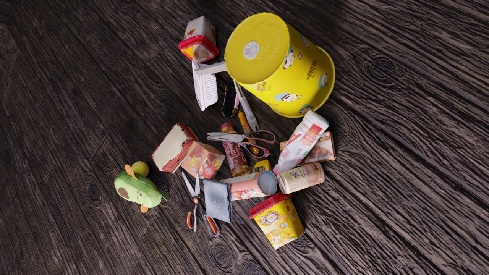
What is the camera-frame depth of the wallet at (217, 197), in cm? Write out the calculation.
Opposite edges: (203, 178), (229, 222)
Real size parallel to the image plane ≈ 14.8 cm
Size in the image = √((229 - 203)² + (222 - 178)²) = 51 px
Focal length ≈ 350 px
Depth = focal length × real size / size in the image = 350 × 14.8 / 51 = 101.6 cm
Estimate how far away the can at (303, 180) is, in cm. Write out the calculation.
Opposite edges: (278, 185), (323, 170)
Real size parallel to the image plane ≈ 12.6 cm
Size in the image = √((323 - 278)² + (185 - 170)²) = 47 px
Depth = focal length × real size / size in the image = 350 × 12.6 / 47 = 93.8 cm
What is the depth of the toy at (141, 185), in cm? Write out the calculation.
Opposite edges: (125, 164), (153, 207)
Real size parallel to the image plane ≈ 18.1 cm
Size in the image = √((153 - 125)² + (207 - 164)²) = 51 px
Depth = focal length × real size / size in the image = 350 × 18.1 / 51 = 124.2 cm
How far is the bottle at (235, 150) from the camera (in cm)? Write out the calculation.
Opposite edges: (225, 122), (242, 175)
Real size parallel to the image plane ≈ 17.3 cm
Size in the image = √((242 - 225)² + (175 - 122)²) = 56 px
Depth = focal length × real size / size in the image = 350 × 17.3 / 56 = 108.1 cm
